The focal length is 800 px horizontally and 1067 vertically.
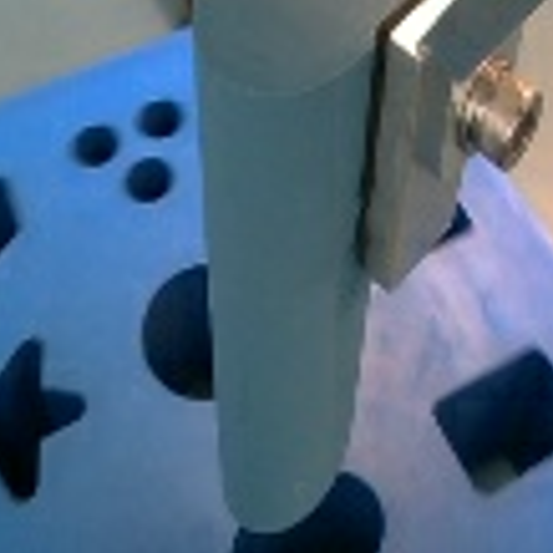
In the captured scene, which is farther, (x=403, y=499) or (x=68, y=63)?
(x=68, y=63)

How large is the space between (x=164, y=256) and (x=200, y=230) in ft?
0.049

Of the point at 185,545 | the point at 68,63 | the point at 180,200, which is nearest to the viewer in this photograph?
the point at 185,545

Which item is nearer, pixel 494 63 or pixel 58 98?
pixel 494 63

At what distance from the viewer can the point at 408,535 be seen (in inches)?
8.76

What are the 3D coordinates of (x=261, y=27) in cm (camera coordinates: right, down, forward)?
(-0.2, -2.7, 11.5)

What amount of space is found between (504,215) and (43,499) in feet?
0.566

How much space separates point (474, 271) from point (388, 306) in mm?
33

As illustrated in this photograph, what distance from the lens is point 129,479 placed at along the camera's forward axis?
0.758 feet

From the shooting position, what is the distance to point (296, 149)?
0.114 m

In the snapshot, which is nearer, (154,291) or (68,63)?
(154,291)

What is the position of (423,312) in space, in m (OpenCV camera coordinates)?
(0.049, 0.009, 0.263)

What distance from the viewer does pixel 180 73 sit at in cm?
32.7

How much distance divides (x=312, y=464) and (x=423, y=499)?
0.070 m

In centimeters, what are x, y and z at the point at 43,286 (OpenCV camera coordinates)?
(-7.9, 0.3, 26.9)

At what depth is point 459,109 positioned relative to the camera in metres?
0.113

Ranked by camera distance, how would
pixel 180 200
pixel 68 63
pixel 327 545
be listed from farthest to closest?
pixel 68 63, pixel 180 200, pixel 327 545

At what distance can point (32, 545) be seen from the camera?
0.722ft

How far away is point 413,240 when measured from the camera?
133 millimetres

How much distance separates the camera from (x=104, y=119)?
0.312 meters

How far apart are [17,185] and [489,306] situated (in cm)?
17.2

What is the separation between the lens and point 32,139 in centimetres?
30.6

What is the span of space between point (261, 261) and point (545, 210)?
0.259 m
